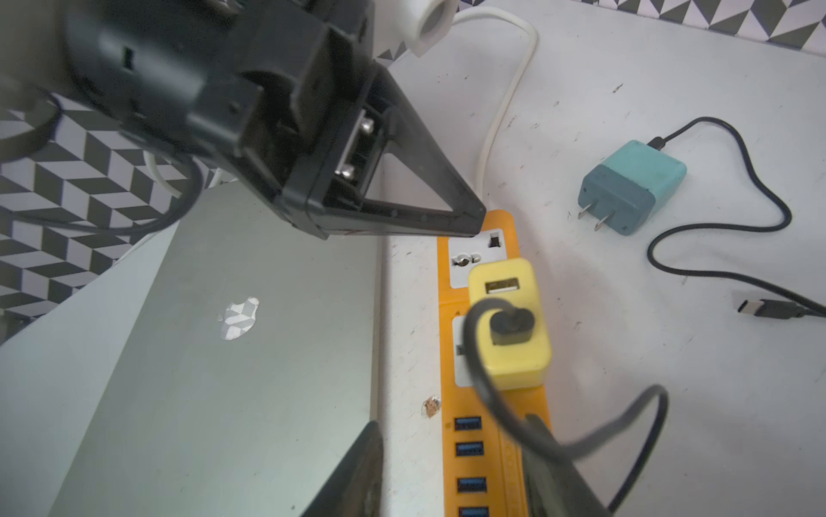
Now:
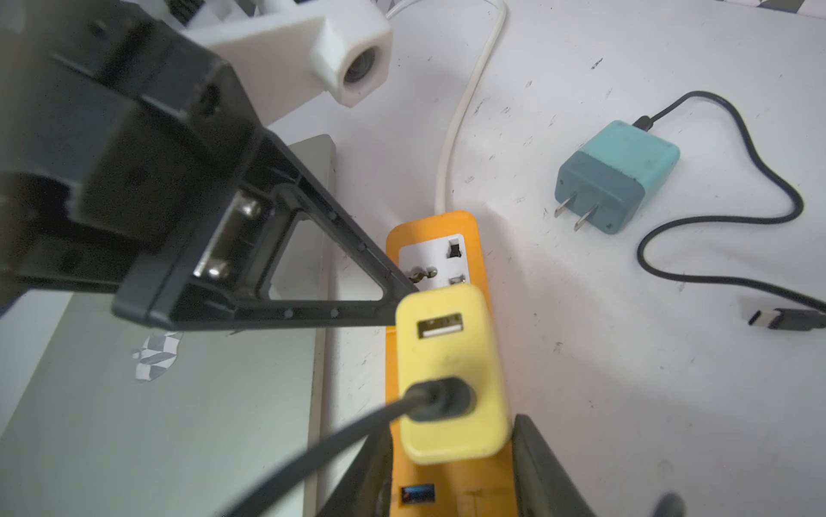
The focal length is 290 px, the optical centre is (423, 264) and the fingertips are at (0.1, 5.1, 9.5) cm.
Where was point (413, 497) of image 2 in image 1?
[463, 426]
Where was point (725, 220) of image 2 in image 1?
[725, 228]
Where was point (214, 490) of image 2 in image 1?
[294, 422]
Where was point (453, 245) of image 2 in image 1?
[493, 238]
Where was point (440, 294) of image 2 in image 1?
[501, 263]
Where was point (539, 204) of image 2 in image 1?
[564, 208]
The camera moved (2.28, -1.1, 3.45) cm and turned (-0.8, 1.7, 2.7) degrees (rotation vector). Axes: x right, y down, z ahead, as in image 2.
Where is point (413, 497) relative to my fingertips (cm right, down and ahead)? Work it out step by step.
In image 1: (463, 426)
Lens distortion: small
Corrected for the turn = (463, 426) rotated by (0.8, -1.7, -2.7) degrees = (461, 418)
Disparity in y = 418 - 497 = -79 px
Pixels from centre = 418 - 264 = 154 px
Depth = (focal length × move down - pixels from centre × move ahead) / disparity = (290 × (-1.1) - 154 × 3.45) / (-79) = (-319 - 531.3) / (-79) = -850.3 / (-79) = 10.8 cm
Right of the camera ≈ -0.4 cm
Down from the camera ≈ 8.1 cm
From the fingertips = (right, down, depth) - fingertips = (-0.4, 8.1, 10.8) - (0.1, 5.1, 9.5) = (-0.5, 3.0, 1.3) cm
Would the fingertips close on that exact spot? no
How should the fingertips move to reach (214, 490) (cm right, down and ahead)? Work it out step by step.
In image 1: (294, 422)
Lens distortion: small
Corrected for the turn = (294, 422) rotated by (0.8, -1.7, -2.7) degrees = (292, 425)
Disparity in x = 292 - 214 = 78 px
Pixels from centre = 292 - 423 = -131 px
Depth = (focal length × move right - pixels from centre × move ahead) / disparity = (290 × 2.28 - (-131) × 3.45) / 78 = (661.2 - (-451.95)) / 78 = 1113.15 / 78 = 14.3 cm
Right of the camera ≈ -10.4 cm
Down from the camera ≈ 10.4 cm
From the fingertips = (right, down, depth) - fingertips = (-10.4, 10.4, 14.3) - (0.1, 5.1, 9.5) = (-10.5, 5.3, 4.8) cm
Would the fingertips close on that exact spot? no
